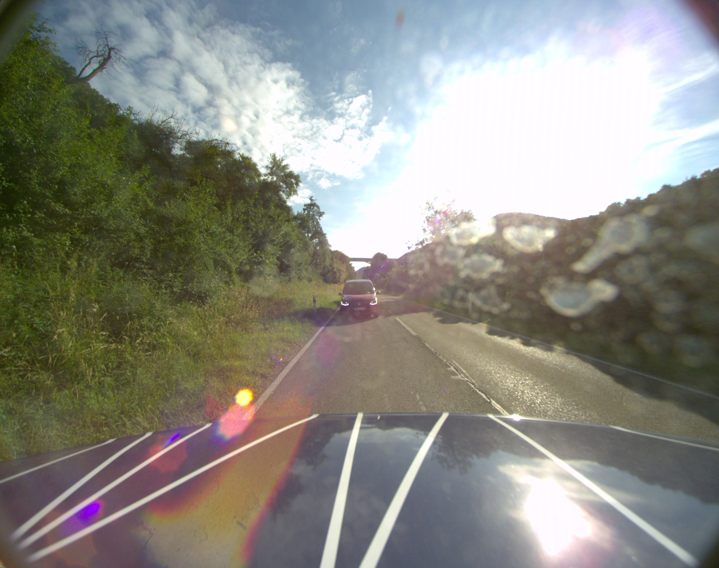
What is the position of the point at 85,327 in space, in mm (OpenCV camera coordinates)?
(-4363, 652, 3997)

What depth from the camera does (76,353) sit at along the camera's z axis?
3.41 metres

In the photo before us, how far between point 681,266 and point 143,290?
13375 mm

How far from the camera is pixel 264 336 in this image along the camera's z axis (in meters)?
7.16

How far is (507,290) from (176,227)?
15788 mm

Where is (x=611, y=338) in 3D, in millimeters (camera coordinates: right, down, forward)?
(8291, 1691, 8340)

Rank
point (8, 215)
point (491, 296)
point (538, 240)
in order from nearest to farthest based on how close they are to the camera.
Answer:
1. point (8, 215)
2. point (538, 240)
3. point (491, 296)

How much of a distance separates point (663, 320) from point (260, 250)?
1750cm

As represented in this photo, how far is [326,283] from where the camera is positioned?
135 ft

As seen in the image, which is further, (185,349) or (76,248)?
(76,248)

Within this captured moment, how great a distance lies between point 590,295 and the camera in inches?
381

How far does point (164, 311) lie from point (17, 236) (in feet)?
9.87

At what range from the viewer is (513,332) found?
8.28 metres

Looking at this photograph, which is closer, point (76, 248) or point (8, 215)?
point (8, 215)

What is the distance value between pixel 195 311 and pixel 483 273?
1629 cm

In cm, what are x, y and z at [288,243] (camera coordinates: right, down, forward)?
(-579, -349, 2026)

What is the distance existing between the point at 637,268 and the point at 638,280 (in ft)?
2.18

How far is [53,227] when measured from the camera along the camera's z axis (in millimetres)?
5470

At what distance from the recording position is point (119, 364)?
385cm

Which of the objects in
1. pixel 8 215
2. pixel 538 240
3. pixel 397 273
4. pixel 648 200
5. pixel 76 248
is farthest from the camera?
pixel 397 273

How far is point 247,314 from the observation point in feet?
28.3

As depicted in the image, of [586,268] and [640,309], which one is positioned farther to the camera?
[586,268]

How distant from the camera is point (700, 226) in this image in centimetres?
575
